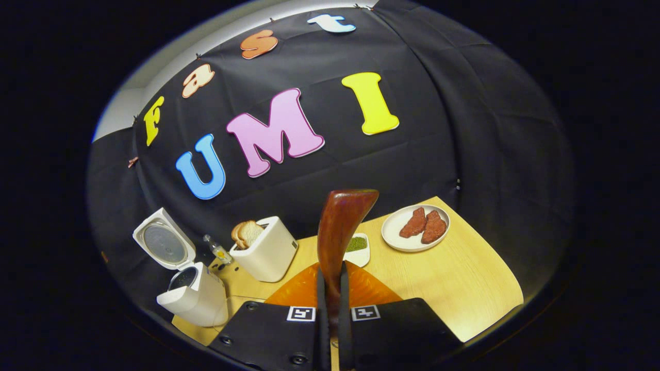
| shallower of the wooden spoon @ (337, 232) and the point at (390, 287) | wooden spoon @ (337, 232) |
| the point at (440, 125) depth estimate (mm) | 558 |
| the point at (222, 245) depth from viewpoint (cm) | 75 |
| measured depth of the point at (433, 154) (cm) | 60 |
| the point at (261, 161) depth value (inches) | 25 |
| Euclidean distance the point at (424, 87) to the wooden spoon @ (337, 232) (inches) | 31 |
